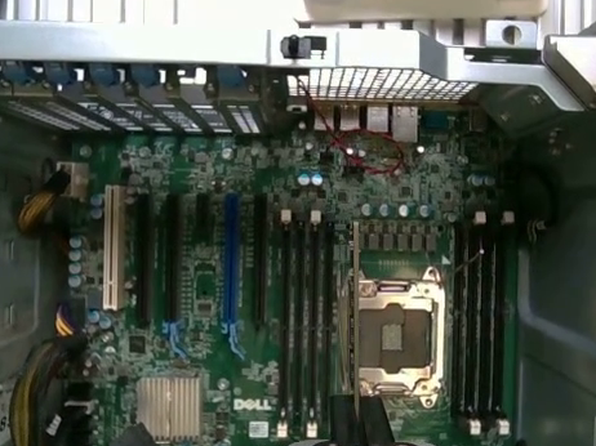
Q: Would you mind estimating how wide the CPU socket @ [401, 312] is? Roughly is fine.
A: Around 6 centimeters, I'd say.
Q: distance camera the CPU socket @ [401, 312]
Roughly is fine.
A: The depth is 37 centimeters.
